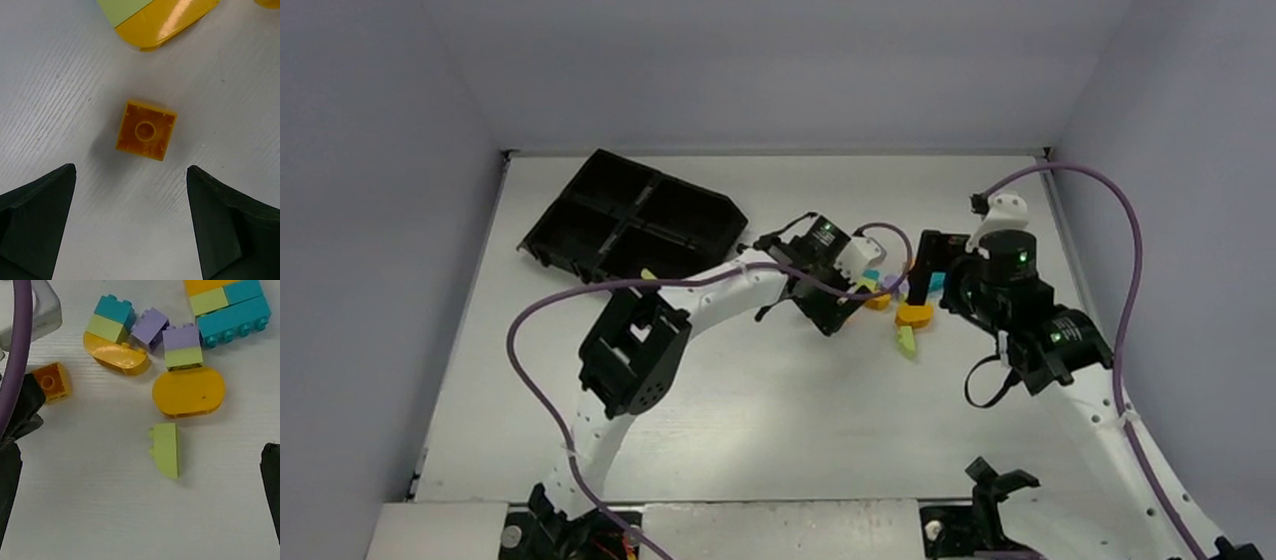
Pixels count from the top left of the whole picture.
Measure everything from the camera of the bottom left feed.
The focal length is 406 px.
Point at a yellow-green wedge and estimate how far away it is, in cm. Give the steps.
Location: (166, 450)
Opposite edges: (164, 423), (164, 475)
Span in pixels = 475 - 423 = 52 px
Real span ≈ 4.4 cm
Distance = focal length · real span / span in pixels = 406 · 4.4 / 52 = 34.4 cm
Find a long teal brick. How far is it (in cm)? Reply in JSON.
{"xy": [236, 321], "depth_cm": 35.3}
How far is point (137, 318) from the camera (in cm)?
40.1
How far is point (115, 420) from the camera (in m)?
0.386
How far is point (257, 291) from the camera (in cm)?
35.4
